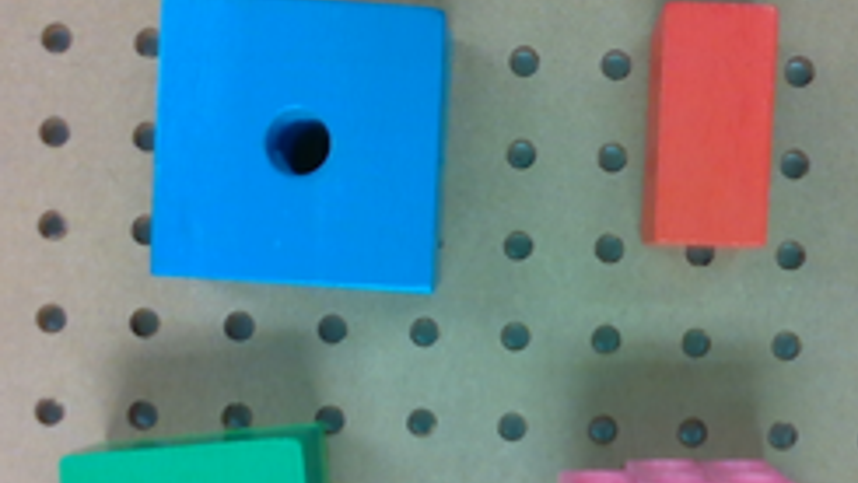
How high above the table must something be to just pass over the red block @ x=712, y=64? 1.2 in
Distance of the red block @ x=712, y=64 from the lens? 10.5 in
